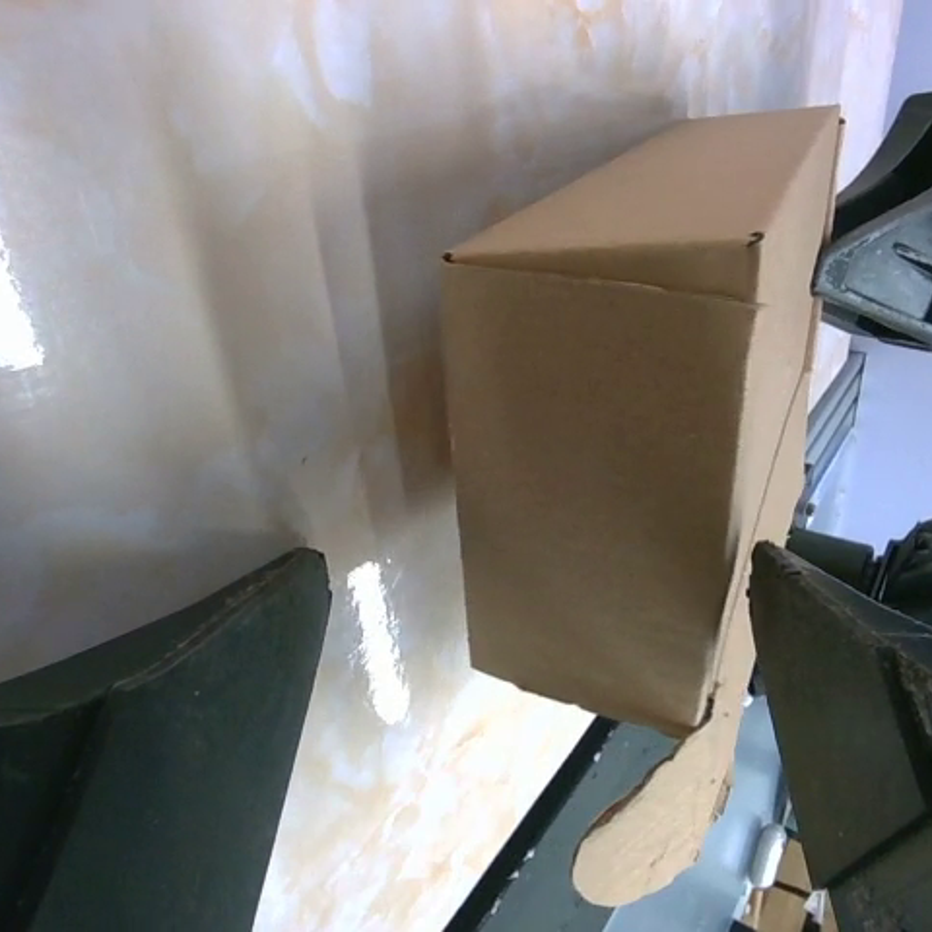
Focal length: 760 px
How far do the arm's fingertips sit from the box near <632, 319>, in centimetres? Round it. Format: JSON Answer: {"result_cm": 5}
